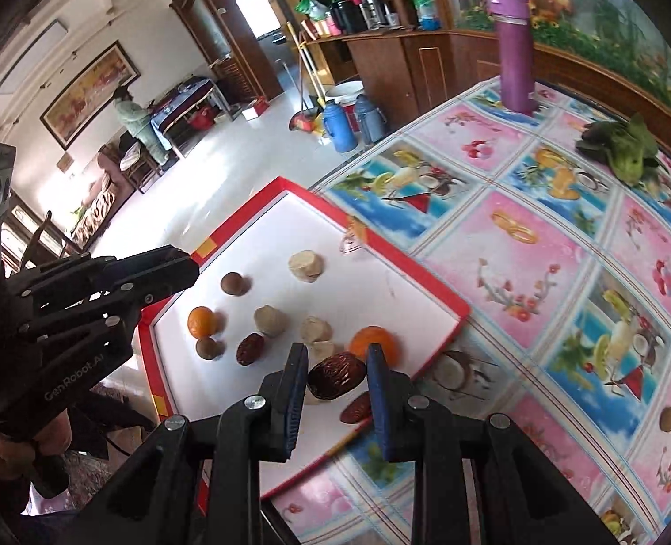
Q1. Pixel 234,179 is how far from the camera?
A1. 200.1 cm

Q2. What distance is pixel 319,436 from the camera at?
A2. 17.5 cm

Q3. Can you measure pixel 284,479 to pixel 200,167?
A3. 298.9 cm

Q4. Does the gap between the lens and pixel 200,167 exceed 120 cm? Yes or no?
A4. yes

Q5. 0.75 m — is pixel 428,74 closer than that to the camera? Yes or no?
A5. no

